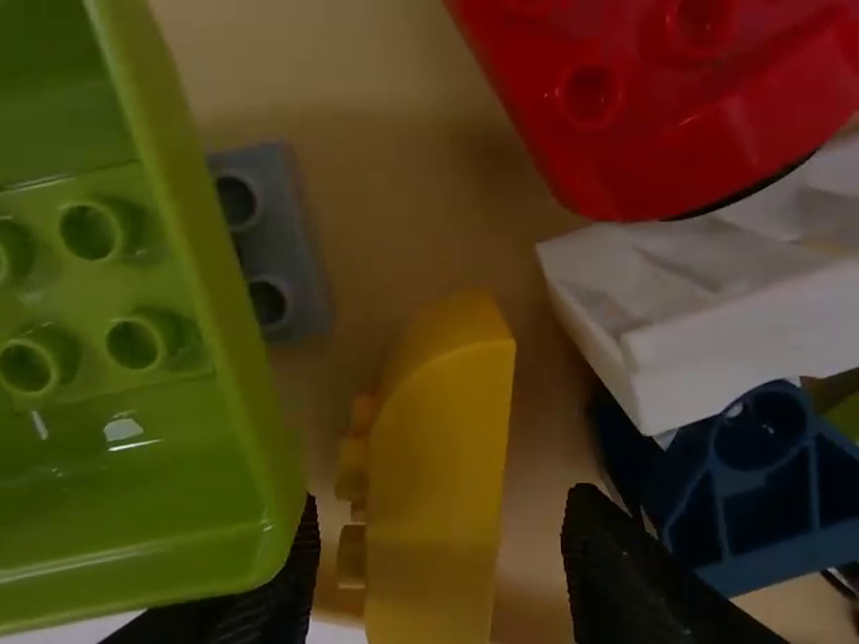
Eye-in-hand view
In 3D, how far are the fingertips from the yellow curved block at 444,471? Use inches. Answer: 0.8 inches.
